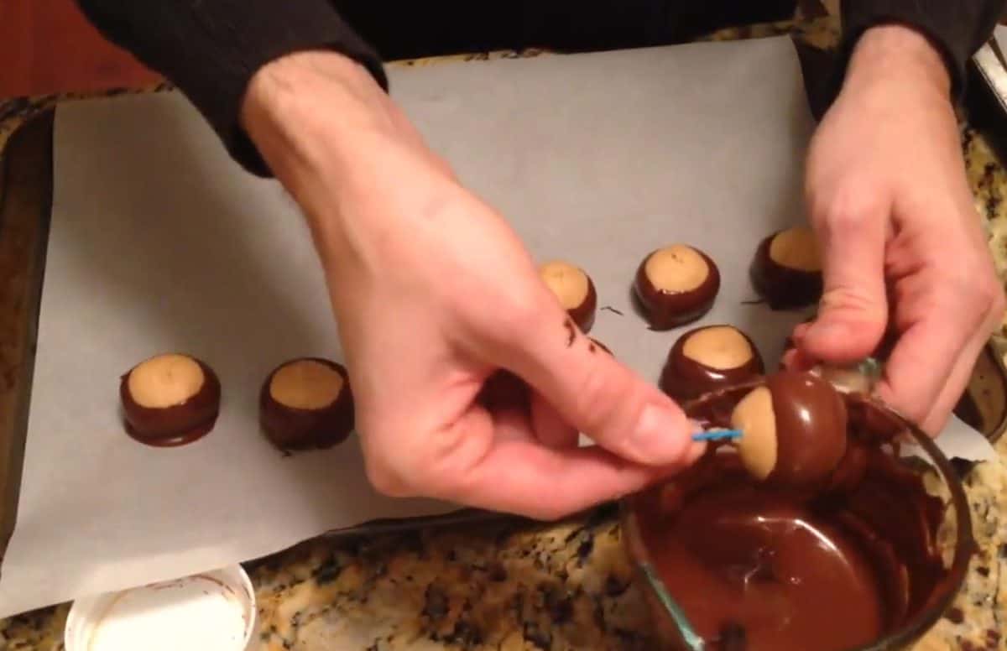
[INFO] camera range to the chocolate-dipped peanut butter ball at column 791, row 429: 43cm
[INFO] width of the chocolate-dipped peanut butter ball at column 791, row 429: 3cm
